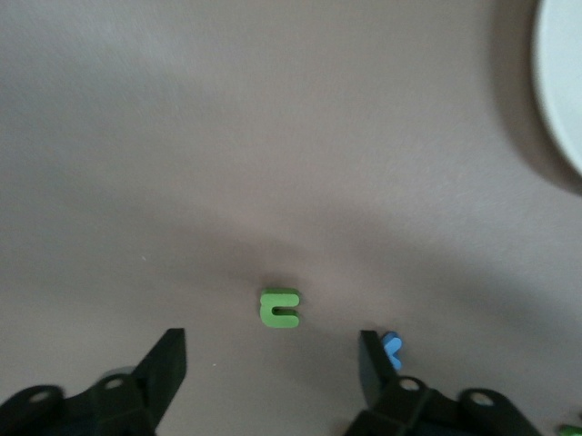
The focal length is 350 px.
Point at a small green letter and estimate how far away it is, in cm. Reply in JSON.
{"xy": [275, 299], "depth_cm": 21.9}
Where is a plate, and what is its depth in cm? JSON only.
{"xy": [556, 58], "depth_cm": 18.6}
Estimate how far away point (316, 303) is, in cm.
22.7
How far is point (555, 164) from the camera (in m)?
0.210
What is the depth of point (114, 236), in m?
0.214
